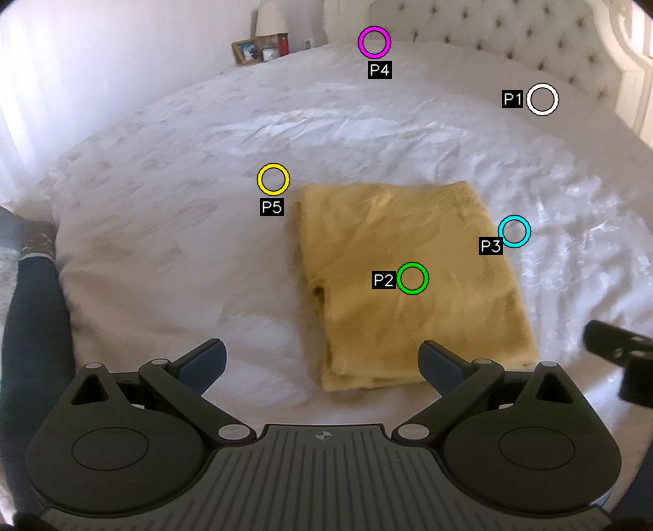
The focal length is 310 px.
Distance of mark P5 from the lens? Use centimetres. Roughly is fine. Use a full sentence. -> The distance from the camera to mark P5 comes out to 36 centimetres.
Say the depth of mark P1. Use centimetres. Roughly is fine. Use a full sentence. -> Mark P1 lies at roughly 64 centimetres from the camera.
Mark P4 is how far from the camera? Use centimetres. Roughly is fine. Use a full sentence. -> The z-distance from the camera to mark P4 is 101 centimetres.
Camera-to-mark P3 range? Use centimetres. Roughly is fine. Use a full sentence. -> The z-distance from the camera to mark P3 is 31 centimetres.
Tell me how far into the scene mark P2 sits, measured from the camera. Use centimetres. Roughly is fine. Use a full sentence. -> Mark P2 lies at roughly 25 centimetres from the camera.
